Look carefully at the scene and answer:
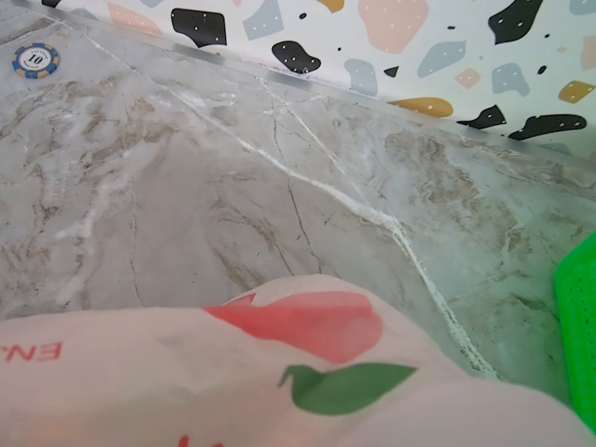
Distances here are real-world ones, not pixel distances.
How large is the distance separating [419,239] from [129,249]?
225 mm

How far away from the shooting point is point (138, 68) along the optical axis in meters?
0.33

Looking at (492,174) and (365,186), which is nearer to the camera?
(365,186)

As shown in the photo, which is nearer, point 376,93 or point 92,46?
point 92,46

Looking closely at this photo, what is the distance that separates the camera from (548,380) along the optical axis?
0.965 ft

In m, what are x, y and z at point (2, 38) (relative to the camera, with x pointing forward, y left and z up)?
(0.309, 0.272, 0.162)

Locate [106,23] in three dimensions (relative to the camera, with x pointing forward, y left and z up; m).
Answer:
(0.355, 0.190, 0.186)

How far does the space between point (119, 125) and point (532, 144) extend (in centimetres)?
39.6

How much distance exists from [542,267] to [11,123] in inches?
17.32

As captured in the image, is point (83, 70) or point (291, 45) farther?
point (291, 45)

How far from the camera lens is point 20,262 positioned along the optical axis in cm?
22.4

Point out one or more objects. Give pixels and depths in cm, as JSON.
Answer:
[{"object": "flat poker chip", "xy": [36, 60], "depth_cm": 30.5}]

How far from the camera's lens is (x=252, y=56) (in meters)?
0.40

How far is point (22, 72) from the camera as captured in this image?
296 mm

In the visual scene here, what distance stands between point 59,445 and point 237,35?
1.254 feet

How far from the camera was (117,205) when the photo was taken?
0.27m

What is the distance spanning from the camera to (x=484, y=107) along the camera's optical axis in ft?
1.37

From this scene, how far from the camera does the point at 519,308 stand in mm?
317
